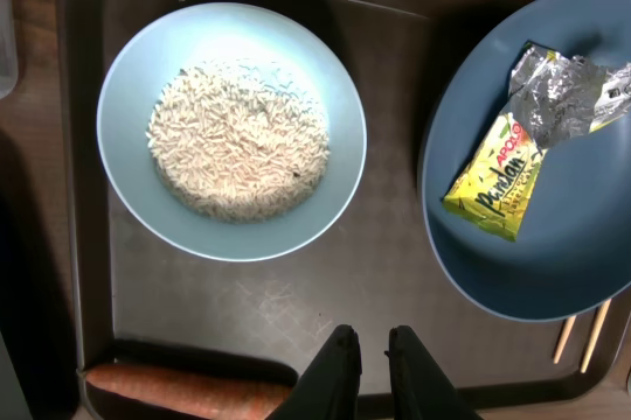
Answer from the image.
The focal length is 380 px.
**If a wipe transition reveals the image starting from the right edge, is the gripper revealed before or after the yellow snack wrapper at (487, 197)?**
after

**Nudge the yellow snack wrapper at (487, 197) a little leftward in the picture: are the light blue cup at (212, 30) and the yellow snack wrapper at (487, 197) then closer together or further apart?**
closer together

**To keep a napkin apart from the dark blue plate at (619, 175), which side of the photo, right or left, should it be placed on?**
left

